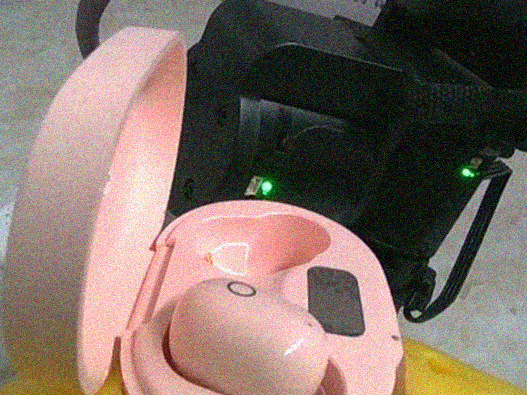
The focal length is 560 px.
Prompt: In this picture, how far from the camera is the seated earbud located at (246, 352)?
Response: Its depth is about 68 mm.

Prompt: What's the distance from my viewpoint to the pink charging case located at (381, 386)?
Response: Looks like 73 mm.

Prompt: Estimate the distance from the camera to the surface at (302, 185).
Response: Somewhere near 170 mm.

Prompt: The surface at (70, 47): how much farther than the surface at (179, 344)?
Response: Around 573 mm deeper.

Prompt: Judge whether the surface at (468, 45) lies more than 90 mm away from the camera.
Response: Yes

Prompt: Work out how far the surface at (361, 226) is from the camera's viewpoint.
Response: It's 214 mm away.

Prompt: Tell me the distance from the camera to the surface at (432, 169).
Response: 201 mm or so.

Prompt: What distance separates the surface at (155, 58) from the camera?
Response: About 69 mm.

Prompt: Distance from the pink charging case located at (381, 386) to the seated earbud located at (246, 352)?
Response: 19 mm or so.

